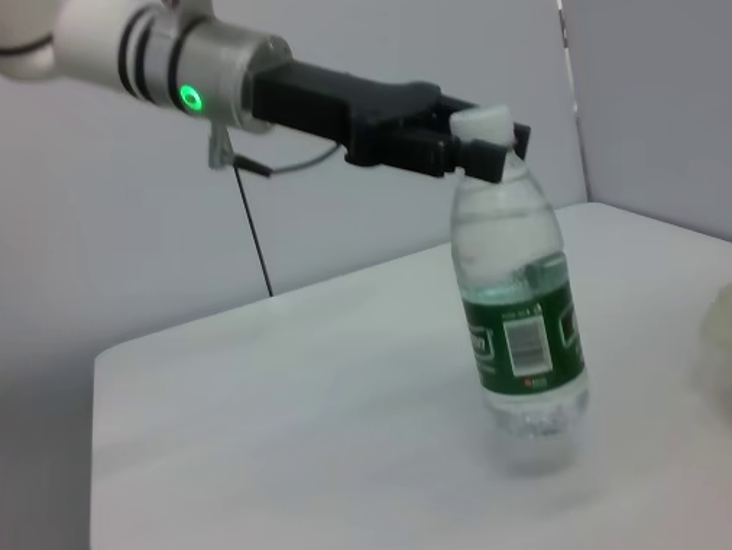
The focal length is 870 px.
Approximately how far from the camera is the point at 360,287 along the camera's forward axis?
935mm

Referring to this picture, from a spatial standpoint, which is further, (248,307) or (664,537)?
(248,307)

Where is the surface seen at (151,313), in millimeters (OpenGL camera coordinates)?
(-228, -41, -945)

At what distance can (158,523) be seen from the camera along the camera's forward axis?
57.8cm

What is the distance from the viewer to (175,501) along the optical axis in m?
0.599

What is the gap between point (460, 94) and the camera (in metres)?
0.981

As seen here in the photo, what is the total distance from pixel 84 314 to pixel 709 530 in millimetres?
674

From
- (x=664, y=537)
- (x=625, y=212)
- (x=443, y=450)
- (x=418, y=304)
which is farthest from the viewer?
(x=625, y=212)

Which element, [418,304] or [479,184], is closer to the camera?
[479,184]

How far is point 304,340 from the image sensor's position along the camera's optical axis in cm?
82.5

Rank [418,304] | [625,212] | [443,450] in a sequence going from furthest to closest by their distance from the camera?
1. [625,212]
2. [418,304]
3. [443,450]

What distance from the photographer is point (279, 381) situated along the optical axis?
29.51 inches

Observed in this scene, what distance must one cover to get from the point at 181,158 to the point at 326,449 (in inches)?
16.34

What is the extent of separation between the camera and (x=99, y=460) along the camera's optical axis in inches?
27.03

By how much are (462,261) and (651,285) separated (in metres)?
0.360

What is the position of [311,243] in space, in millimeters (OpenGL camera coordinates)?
(-60, 35, -977)

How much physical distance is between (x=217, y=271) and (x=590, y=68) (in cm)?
46.9

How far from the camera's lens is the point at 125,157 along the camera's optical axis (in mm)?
896

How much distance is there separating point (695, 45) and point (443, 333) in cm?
35.0

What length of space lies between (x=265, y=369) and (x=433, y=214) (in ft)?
1.055

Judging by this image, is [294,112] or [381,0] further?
[381,0]

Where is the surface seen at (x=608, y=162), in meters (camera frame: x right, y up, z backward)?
(0.277, 0.128, -0.991)

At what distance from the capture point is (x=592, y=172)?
3.390ft
